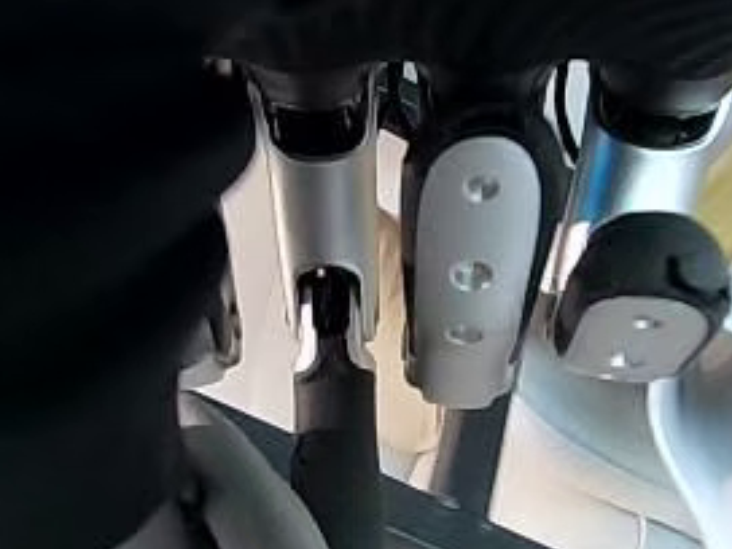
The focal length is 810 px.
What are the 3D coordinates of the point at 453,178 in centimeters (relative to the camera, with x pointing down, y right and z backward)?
(-1.0, 1.0, -8.9)

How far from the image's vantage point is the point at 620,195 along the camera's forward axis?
0.098 meters

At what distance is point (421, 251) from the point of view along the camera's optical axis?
0.101m

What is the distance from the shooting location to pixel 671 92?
0.276ft

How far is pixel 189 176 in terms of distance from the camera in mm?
59

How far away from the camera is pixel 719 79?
8.1cm

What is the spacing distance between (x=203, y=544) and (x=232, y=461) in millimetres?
11

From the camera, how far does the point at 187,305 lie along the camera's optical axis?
2.57 inches

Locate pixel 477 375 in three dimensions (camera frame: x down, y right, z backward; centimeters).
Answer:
(1.5, 1.7, -12.0)

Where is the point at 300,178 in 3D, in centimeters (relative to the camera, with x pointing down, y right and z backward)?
(-1.2, -0.8, -10.5)

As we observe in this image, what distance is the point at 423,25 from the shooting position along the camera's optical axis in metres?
0.070

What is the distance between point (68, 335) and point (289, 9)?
0.092ft

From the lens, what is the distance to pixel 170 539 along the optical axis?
7.9 cm

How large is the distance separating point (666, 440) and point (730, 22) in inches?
14.24

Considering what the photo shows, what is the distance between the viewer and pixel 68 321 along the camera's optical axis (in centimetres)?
5.6

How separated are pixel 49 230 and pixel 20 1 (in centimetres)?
1.4

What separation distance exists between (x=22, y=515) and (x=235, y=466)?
0.113 ft
